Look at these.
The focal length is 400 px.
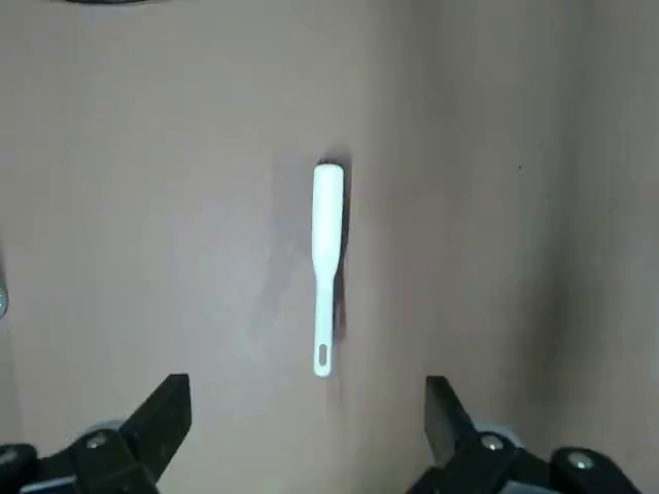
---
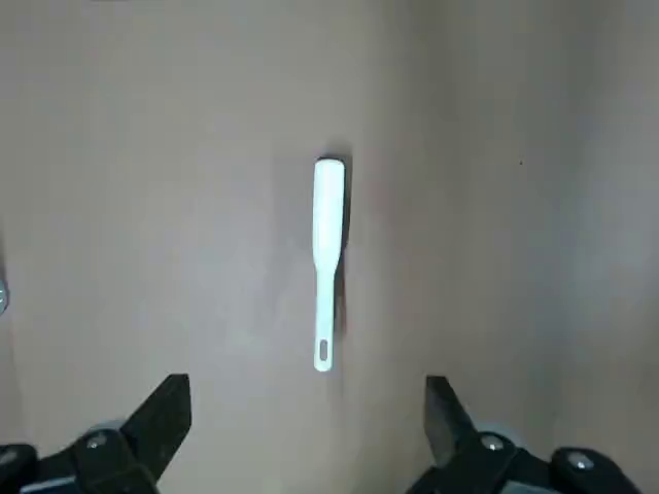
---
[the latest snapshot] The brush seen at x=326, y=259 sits 385 mm from the gripper's fingertips.
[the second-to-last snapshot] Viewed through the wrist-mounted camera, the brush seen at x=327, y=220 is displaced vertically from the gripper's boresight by 45 mm up.
